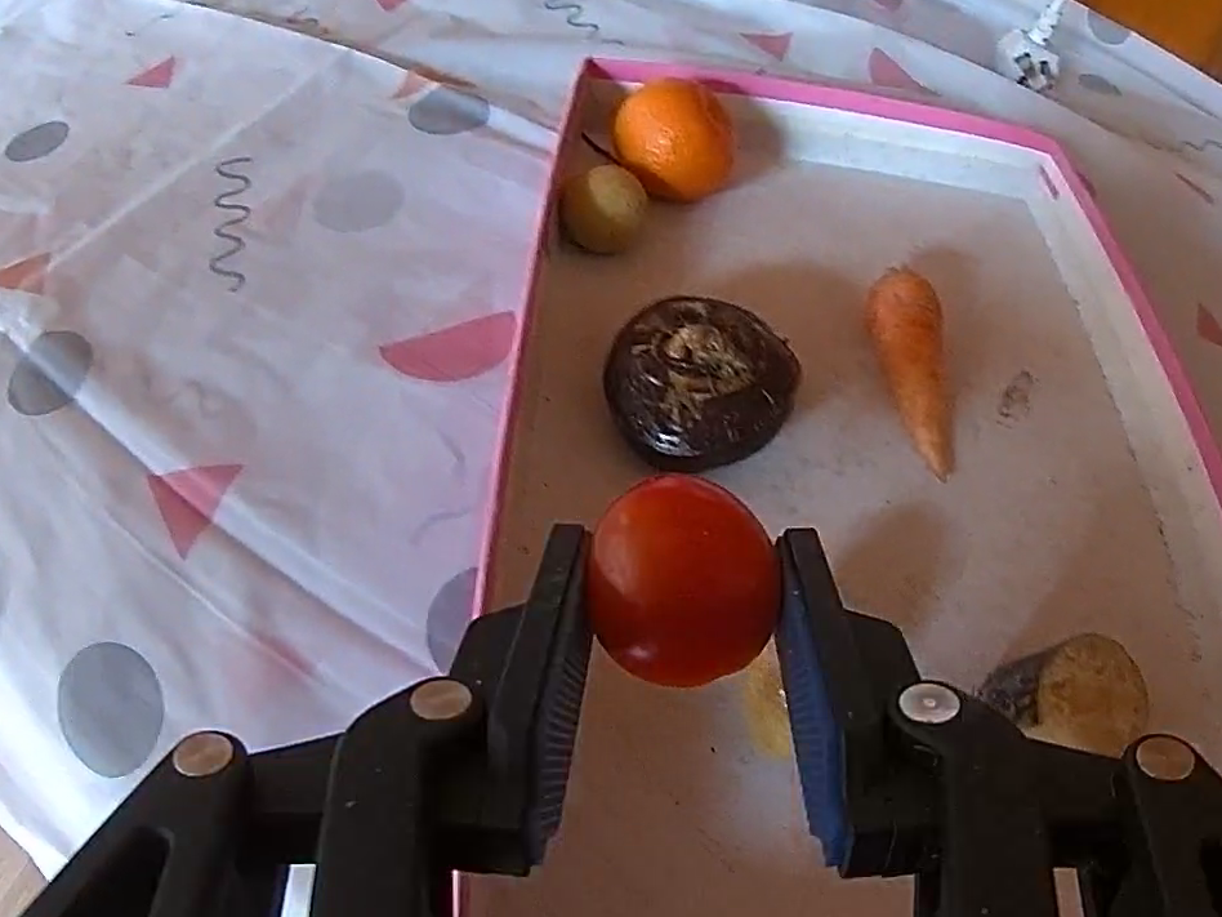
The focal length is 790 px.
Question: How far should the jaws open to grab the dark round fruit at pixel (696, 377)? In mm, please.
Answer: 43 millimetres

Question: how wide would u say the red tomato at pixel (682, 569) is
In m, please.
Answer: 0.026 metres

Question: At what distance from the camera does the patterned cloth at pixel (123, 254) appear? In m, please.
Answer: 0.208 metres

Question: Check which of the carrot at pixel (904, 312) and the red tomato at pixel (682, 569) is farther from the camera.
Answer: the carrot

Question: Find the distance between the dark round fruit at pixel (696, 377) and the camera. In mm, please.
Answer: 179 millimetres

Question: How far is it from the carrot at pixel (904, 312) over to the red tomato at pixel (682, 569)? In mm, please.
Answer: 133 millimetres

